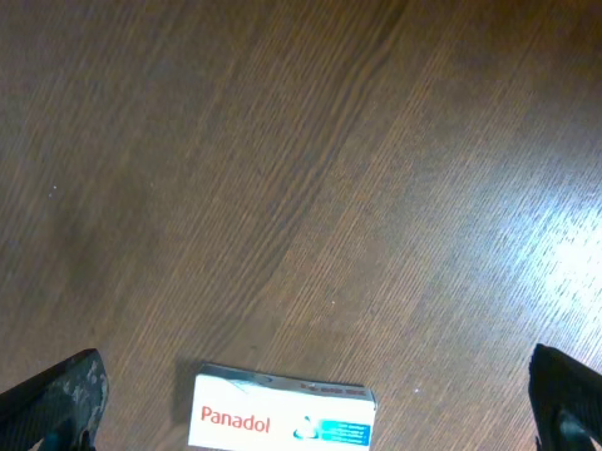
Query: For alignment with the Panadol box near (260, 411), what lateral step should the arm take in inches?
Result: Left by 1.1 inches
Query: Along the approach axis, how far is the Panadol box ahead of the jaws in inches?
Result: 4.7 inches
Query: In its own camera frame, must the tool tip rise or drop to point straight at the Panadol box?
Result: Down
